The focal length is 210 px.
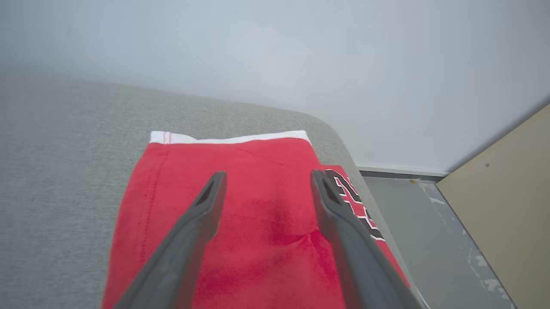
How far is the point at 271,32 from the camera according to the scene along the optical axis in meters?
0.385

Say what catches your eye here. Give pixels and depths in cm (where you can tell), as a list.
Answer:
- tan panel [503,193]: 70.2 cm
- folded garment [258,222]
- floor [429,231]: 75.2 cm

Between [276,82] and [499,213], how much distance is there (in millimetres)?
887

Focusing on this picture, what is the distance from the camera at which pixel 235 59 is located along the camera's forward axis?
1.352 ft

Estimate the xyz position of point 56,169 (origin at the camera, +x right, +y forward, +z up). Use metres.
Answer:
(-0.183, 0.165, 0.001)

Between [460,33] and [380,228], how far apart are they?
0.497 metres

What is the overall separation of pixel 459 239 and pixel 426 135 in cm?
44.2

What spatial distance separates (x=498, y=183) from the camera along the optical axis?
0.730m

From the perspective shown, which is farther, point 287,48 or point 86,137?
point 287,48

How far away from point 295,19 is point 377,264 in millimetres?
436

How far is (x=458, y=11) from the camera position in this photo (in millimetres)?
391

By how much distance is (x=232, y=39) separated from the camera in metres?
0.384

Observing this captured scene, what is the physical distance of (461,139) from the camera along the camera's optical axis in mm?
721

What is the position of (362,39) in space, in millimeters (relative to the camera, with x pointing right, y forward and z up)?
(174, 418, 267)

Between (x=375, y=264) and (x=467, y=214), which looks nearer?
(x=375, y=264)

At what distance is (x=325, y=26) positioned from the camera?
0.390 metres

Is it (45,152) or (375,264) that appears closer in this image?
(375,264)

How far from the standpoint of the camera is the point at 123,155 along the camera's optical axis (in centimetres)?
19.4
